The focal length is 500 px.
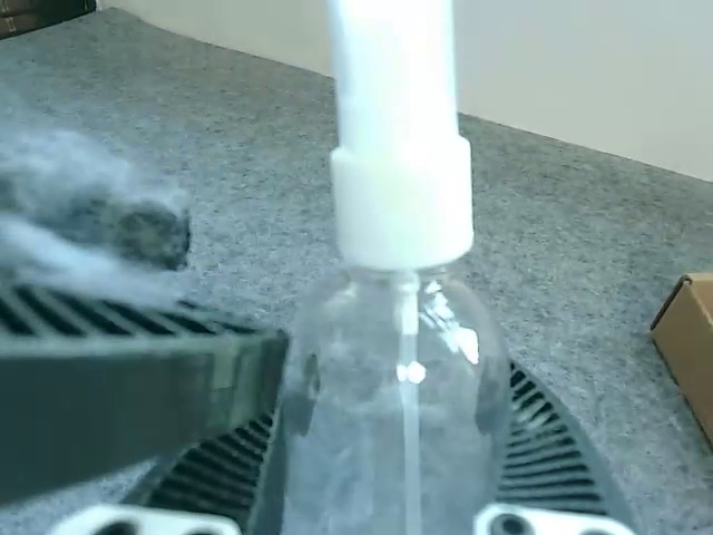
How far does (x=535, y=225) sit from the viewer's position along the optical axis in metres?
0.334

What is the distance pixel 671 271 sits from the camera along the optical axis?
0.303m

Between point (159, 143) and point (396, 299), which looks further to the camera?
point (159, 143)

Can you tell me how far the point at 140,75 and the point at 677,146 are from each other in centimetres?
48.4

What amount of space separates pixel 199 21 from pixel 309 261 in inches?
16.09

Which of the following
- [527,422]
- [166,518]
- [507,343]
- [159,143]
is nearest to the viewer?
[166,518]

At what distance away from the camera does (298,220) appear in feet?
1.077

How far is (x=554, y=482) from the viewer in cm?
8.4

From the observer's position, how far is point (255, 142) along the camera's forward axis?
1.327 ft

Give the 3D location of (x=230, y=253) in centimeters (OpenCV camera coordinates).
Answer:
(-8.4, -0.9, 30.0)

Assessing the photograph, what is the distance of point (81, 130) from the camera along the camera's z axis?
0.406m

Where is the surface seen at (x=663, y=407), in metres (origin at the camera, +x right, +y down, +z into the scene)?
(0.135, 0.064, 0.231)

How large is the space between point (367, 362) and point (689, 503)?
19.1 cm

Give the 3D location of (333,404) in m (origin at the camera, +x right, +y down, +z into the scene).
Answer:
(-0.006, 0.022, 0.082)

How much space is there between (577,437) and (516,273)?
0.697 ft

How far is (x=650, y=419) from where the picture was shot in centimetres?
22.6

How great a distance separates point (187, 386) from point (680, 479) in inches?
7.92

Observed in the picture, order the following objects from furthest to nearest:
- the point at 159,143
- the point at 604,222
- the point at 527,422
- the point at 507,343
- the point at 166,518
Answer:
the point at 159,143 > the point at 604,222 > the point at 507,343 > the point at 527,422 > the point at 166,518

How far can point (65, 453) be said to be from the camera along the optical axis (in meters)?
0.105

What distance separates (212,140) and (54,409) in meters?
0.335

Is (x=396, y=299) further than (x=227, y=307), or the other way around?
(x=227, y=307)

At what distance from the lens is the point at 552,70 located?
39.8cm

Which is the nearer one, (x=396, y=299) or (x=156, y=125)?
(x=396, y=299)
